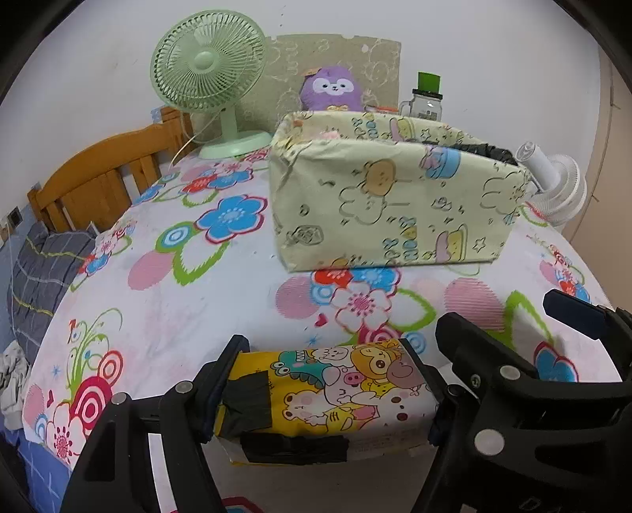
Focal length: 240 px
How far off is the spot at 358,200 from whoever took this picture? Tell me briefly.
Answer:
The camera is 14.1cm from the spot at 358,200.
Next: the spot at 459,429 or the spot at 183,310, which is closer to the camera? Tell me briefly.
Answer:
The spot at 459,429 is nearer the lens.
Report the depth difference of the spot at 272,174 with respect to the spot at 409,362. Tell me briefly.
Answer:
By about 4.2cm.
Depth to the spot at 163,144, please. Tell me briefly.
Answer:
49.8cm or so.
